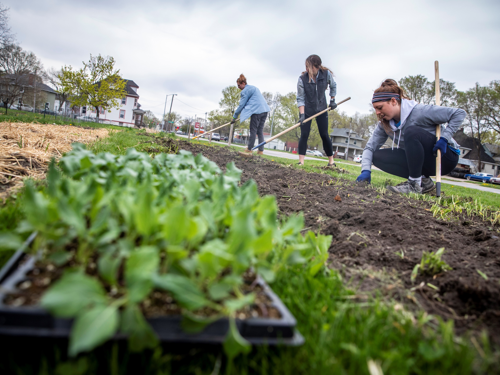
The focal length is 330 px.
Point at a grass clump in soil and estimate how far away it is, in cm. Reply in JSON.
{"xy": [431, 264], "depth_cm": 128.0}
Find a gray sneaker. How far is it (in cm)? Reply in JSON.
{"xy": [406, 188], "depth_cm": 274.1}
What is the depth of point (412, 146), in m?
2.593
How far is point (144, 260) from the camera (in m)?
0.776
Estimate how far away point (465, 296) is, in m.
1.153
